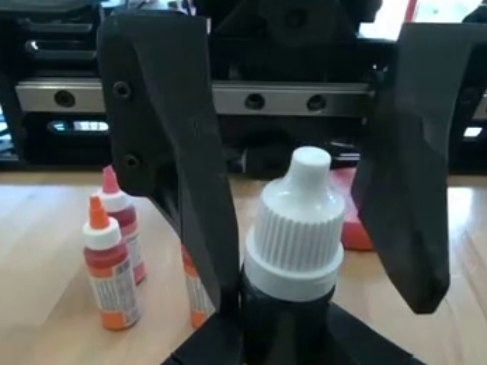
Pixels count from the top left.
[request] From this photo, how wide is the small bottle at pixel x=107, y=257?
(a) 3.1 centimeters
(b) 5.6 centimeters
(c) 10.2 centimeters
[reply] (a)
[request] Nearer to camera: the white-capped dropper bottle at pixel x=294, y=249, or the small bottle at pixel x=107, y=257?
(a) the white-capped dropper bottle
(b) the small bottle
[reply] (a)
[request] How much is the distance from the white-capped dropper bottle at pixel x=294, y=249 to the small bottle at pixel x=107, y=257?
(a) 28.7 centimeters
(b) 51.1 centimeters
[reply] (a)
